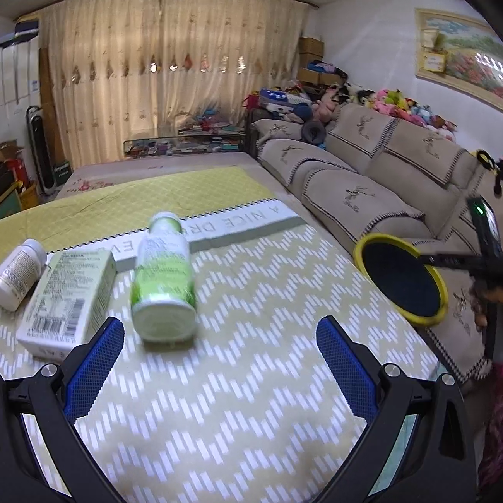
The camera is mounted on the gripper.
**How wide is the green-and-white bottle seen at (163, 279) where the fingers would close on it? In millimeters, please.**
Roughly 48 mm.

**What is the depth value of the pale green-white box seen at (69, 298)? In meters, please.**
Approximately 0.179 m.

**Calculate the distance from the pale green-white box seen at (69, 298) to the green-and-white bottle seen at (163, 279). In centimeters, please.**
About 9.7 cm, straight-line.

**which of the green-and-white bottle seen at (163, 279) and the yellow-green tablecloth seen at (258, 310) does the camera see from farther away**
The farther one is the yellow-green tablecloth.

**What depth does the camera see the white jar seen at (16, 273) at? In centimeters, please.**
Depth: 17.8 cm.

